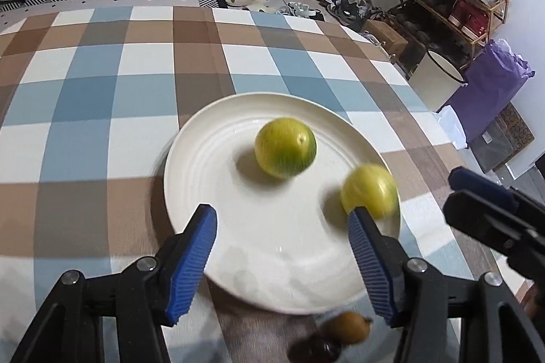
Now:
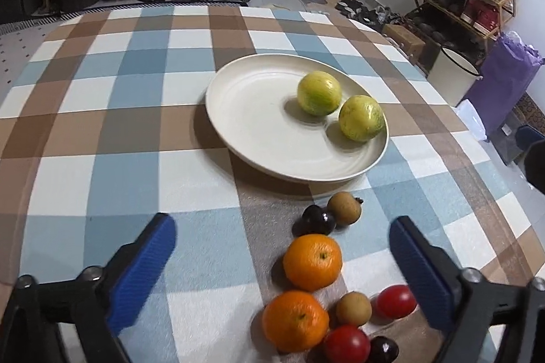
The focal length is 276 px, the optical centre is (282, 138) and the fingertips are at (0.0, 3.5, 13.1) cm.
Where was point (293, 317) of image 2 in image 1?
out of view
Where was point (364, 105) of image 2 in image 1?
[377, 184]
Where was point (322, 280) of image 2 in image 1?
out of view
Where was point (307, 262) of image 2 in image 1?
out of view
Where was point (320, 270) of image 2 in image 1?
out of view
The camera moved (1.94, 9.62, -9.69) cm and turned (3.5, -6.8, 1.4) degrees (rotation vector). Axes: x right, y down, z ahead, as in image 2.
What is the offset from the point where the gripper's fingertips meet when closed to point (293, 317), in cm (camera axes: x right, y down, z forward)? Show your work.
Match in image 1: out of view, so can't triangulate
Depth by eye ~ 16.2 cm
Right of the camera ~ 0.7 cm
Down from the camera ~ 12.4 cm
From the fingertips = (right, down, depth) - fingertips = (0.7, 12.4, 16.2) - (0.0, 3.5, 13.1) = (0.7, 8.9, 3.1) cm
Between the fingers? no
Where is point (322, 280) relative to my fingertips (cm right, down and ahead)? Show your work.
Match in image 1: out of view, so can't triangulate
Depth by eye ~ 19.3 cm
Right of the camera ~ 3.1 cm
Down from the camera ~ 11.1 cm
From the fingertips = (right, down, depth) - fingertips = (3.1, 11.1, 19.3) - (0.0, 3.5, 13.1) = (3.1, 7.6, 6.2) cm
Between the fingers? no
